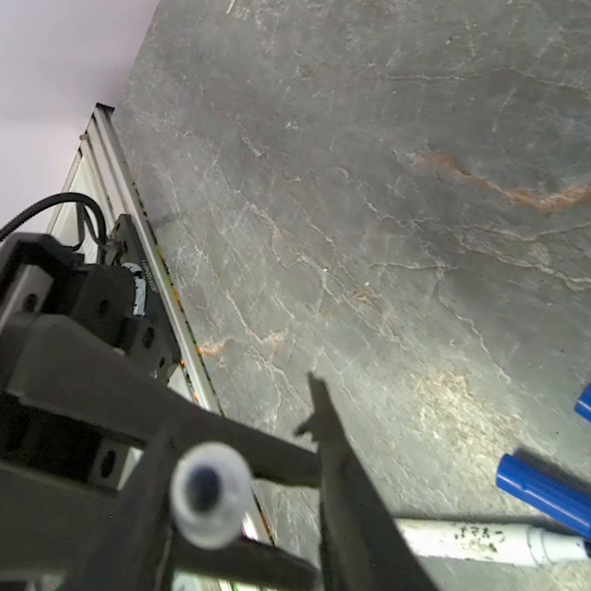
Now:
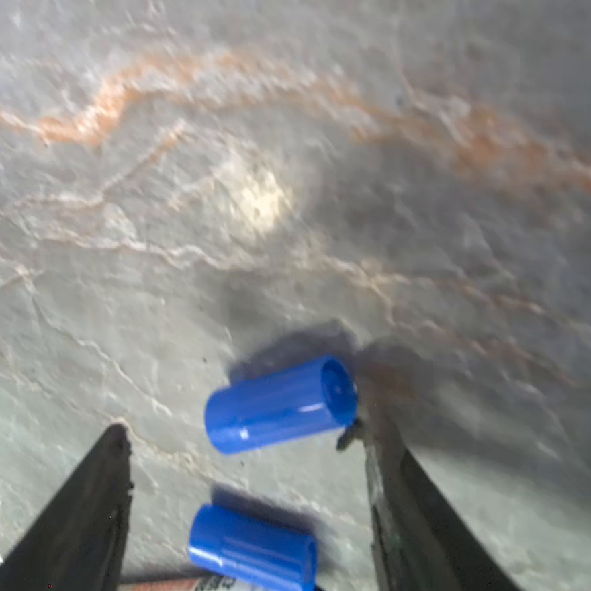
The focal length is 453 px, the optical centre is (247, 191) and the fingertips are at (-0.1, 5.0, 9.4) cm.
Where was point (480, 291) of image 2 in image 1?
out of view
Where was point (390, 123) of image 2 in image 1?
out of view
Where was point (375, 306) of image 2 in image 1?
out of view
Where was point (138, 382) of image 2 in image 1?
[494, 354]
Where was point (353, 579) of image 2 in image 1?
out of view
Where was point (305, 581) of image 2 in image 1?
[588, 531]
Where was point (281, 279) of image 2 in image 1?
out of view
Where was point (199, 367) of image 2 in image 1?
[554, 354]
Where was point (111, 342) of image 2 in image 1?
[486, 322]
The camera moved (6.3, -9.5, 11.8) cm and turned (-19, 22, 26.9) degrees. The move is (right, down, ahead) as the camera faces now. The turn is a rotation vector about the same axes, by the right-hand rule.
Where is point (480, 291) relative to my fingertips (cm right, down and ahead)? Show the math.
In image 1: out of view, so can't triangulate
Depth by eye ≈ 7.8 cm
Right of the camera = (x - centre x) * depth / focal length = (480 - 247) * 7.8 / 453 = 4.0 cm
Down from the camera = (y - centre y) * depth / focal length = (291 - 191) * 7.8 / 453 = 1.7 cm
Offset = (right, down, depth) - fingertips = (4.0, 1.7, 7.8) - (-0.1, 5.0, 9.4) = (4.1, -3.3, -1.6) cm
Would closing now pinch that exact spot? no
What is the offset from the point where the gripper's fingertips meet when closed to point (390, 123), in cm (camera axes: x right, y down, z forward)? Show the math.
In image 1: out of view, so can't triangulate
Depth by eye ≈ 7.5 cm
Right of the camera = (x - centre x) * depth / focal length = (390 - 247) * 7.5 / 453 = 2.4 cm
Down from the camera = (y - centre y) * depth / focal length = (123 - 191) * 7.5 / 453 = -1.1 cm
Offset = (right, down, depth) - fingertips = (2.4, -1.1, 7.5) - (-0.1, 5.0, 9.4) = (2.5, -6.1, -1.9) cm
Would closing now pinch that exact spot? no
